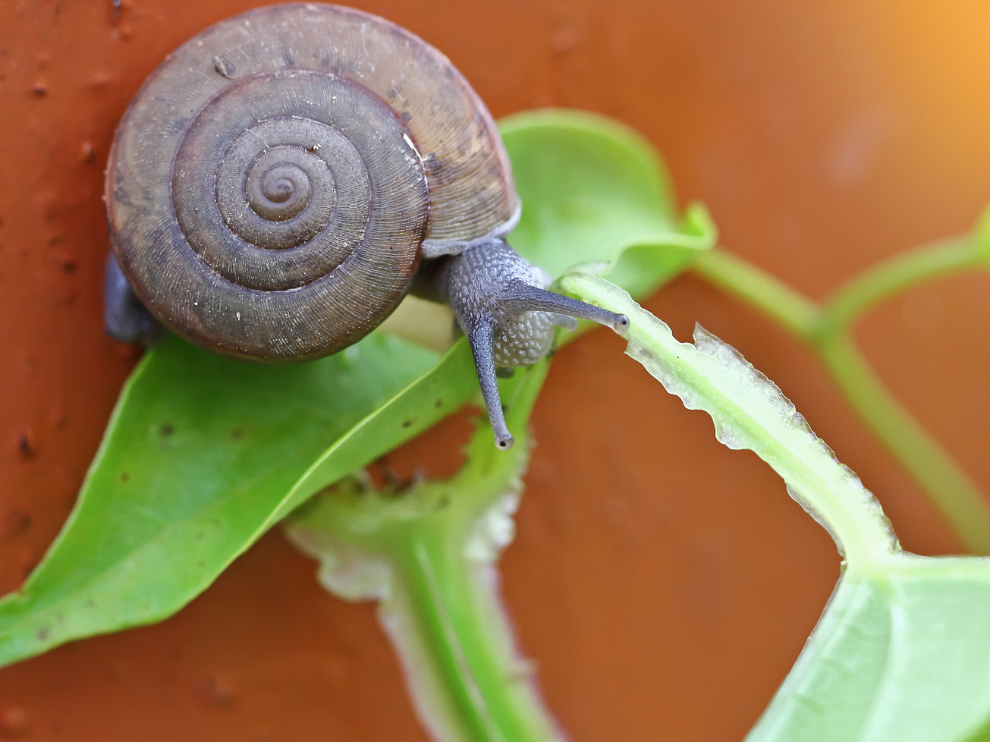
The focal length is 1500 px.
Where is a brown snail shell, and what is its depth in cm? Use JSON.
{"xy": [299, 177], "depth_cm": 10.5}
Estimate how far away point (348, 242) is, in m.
0.106
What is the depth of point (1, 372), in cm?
11.2
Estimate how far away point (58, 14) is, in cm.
11.1
